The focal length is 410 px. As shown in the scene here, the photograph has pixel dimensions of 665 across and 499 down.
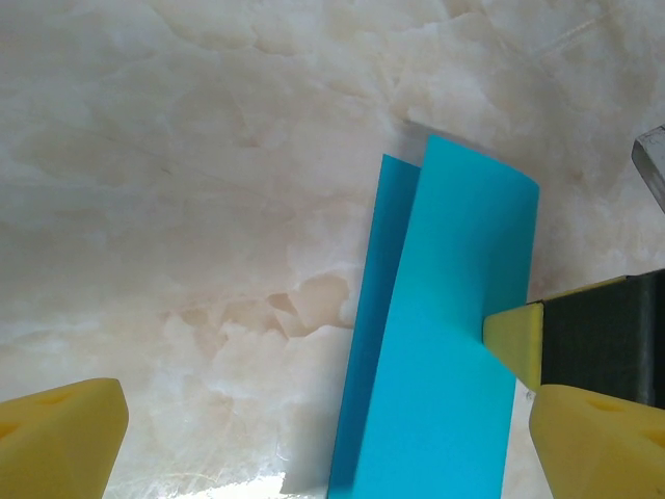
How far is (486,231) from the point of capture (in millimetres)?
207

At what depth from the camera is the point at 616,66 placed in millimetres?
312

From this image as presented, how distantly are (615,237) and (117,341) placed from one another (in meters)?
0.333

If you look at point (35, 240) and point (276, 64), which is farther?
point (276, 64)

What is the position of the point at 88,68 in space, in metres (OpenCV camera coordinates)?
(-0.087, -0.068, 0.149)

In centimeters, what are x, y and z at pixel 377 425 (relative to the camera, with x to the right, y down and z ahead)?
(2.2, 7.4, 17.5)

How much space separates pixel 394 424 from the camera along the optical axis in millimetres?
177

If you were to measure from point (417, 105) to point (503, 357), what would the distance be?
0.441 feet

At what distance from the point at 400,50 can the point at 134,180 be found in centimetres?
15.1

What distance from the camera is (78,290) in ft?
0.475

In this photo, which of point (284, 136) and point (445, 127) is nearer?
point (284, 136)

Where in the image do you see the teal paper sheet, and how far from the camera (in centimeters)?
(448,343), 19.2 centimeters

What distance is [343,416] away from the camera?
0.623 feet

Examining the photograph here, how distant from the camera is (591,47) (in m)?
0.297

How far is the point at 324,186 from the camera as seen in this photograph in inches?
7.55

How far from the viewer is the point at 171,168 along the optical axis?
0.529 feet

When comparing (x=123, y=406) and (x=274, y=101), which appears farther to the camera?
(x=274, y=101)

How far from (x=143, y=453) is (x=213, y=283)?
0.069m
